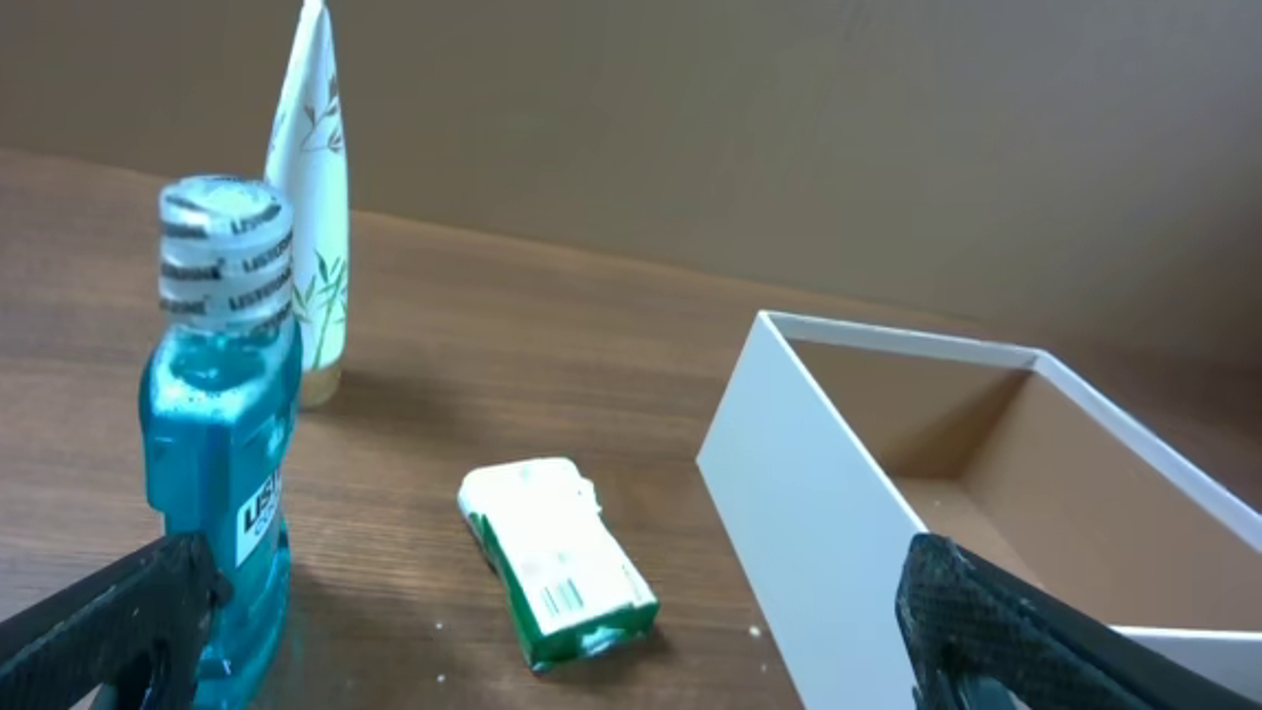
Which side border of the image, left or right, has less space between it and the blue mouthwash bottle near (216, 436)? Left.
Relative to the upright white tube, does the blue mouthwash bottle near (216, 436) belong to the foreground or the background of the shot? The foreground.
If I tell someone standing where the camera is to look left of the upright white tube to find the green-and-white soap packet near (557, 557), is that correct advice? No.
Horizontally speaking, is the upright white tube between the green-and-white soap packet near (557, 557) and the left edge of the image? Yes.
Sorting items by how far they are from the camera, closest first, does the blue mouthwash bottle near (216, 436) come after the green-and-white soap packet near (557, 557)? No.
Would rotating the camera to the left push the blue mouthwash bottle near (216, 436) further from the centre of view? No.
